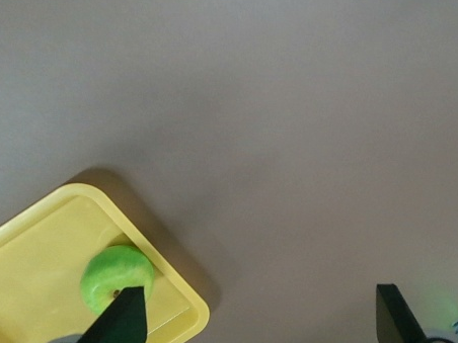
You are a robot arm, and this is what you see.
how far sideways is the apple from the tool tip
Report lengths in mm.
Left by 178 millimetres.
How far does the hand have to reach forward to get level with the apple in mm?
256 millimetres.
